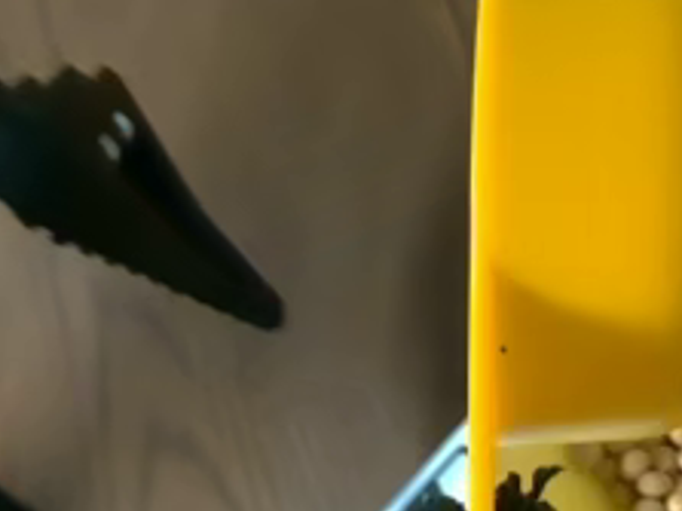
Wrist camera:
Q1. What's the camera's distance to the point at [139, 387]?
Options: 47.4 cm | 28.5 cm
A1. 47.4 cm

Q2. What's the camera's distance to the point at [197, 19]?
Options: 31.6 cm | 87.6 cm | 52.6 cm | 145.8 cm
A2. 52.6 cm

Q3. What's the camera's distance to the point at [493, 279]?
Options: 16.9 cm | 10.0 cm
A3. 10.0 cm

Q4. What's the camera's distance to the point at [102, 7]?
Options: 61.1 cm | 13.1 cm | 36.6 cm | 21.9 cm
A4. 61.1 cm

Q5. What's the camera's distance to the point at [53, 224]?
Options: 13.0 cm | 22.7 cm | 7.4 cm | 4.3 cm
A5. 22.7 cm

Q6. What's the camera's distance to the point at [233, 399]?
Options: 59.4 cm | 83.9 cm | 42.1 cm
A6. 42.1 cm

